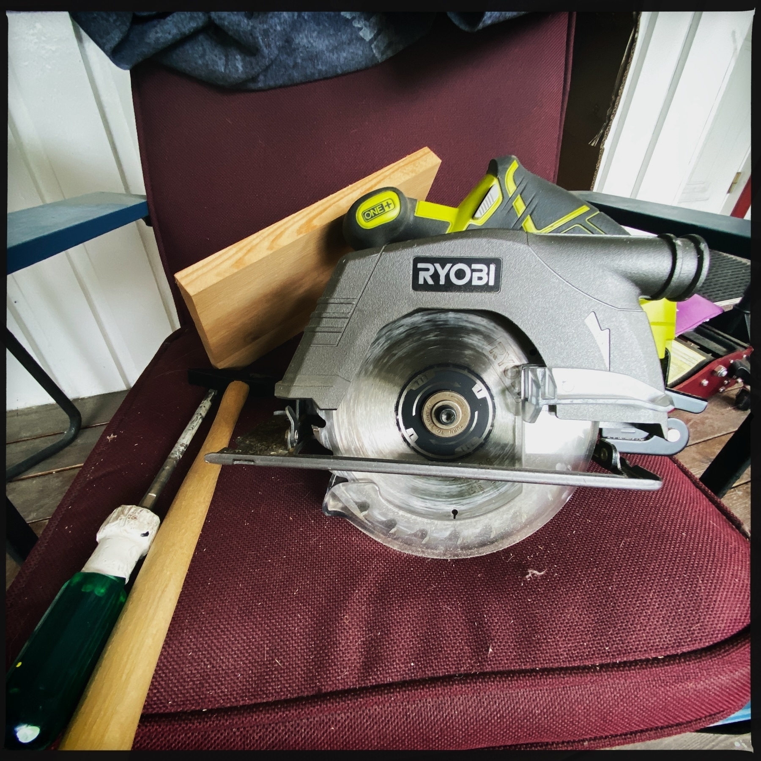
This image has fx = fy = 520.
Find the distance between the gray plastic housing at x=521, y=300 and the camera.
around 311 mm

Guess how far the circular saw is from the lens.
around 346 mm

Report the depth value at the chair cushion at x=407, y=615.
around 330 mm

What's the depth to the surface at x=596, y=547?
around 360 mm

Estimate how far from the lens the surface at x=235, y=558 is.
around 360 mm

